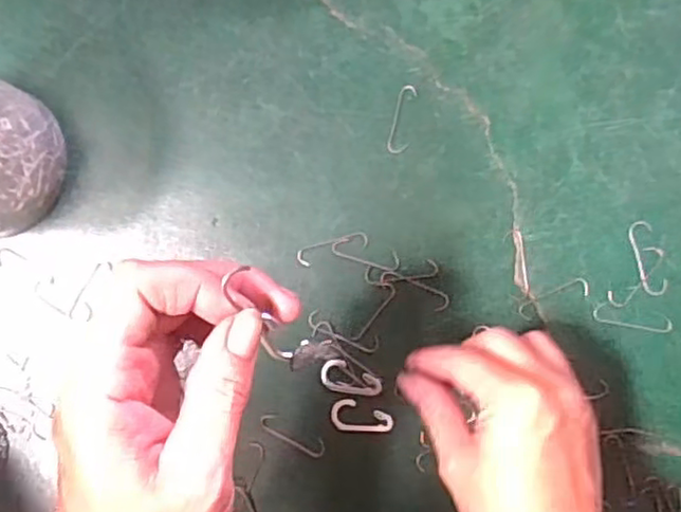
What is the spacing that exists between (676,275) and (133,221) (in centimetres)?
32.7

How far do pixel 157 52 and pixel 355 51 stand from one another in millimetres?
127

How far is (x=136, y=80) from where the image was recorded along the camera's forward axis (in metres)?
0.450

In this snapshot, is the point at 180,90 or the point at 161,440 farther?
the point at 180,90

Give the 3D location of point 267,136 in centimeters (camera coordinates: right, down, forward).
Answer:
(-4.6, -7.4, 44.1)

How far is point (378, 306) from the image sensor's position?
0.422 metres

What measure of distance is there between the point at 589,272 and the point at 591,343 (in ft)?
0.135

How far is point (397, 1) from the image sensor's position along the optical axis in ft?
1.440

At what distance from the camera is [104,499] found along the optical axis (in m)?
0.211

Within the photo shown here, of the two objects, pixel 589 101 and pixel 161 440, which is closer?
pixel 161 440

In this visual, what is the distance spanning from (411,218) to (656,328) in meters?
0.154

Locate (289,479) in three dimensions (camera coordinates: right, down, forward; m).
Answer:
(-0.031, 0.134, 0.423)

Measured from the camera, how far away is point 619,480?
0.402m

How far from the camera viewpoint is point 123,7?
45.5 cm

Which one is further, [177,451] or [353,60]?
[353,60]

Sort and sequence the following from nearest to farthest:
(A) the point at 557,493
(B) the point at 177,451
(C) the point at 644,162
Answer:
1. (B) the point at 177,451
2. (A) the point at 557,493
3. (C) the point at 644,162

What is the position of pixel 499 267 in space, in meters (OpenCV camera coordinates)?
(0.094, 0.007, 0.417)

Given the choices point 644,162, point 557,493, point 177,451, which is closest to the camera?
point 177,451

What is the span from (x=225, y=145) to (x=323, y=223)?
80 millimetres

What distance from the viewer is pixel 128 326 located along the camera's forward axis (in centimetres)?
21.8

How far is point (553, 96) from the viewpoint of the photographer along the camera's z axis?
42.4 centimetres

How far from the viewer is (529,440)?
0.294 meters

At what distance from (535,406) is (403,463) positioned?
14.1 cm
